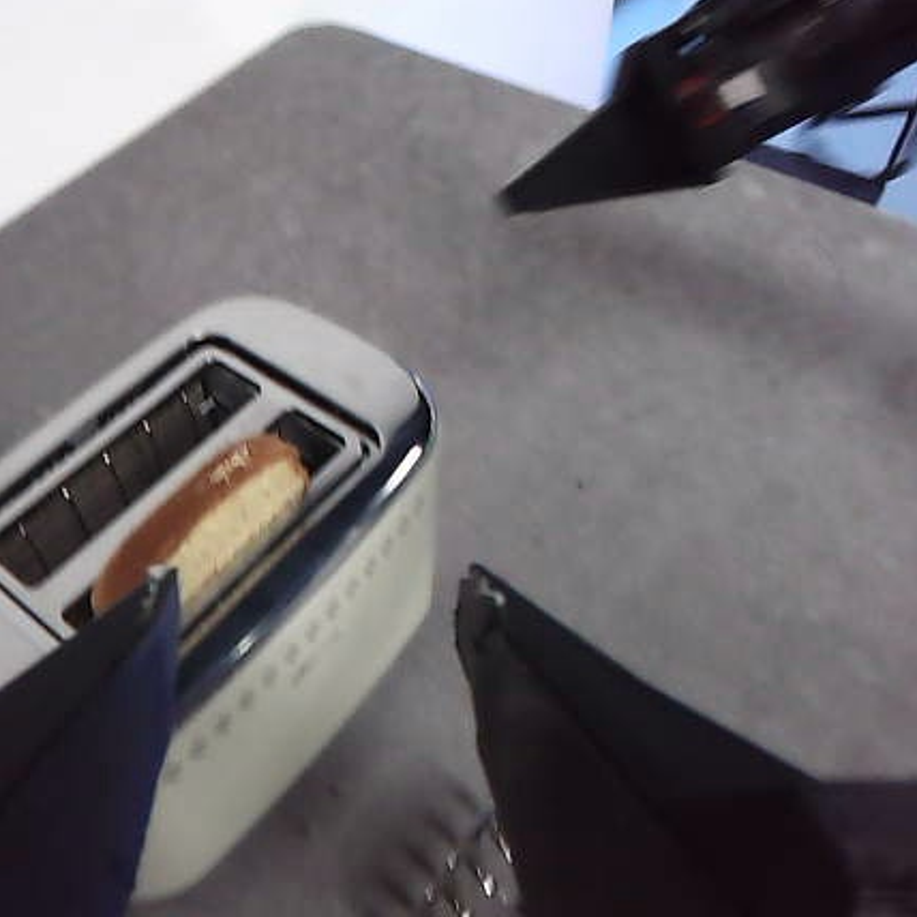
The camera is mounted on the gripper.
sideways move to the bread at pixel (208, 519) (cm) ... 4.2 to the left
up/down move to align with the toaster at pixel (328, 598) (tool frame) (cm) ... 15.1 down
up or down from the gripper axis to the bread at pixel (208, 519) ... down
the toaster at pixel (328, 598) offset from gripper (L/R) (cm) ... 0.4 to the right
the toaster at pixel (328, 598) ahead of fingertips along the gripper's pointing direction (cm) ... 24.4
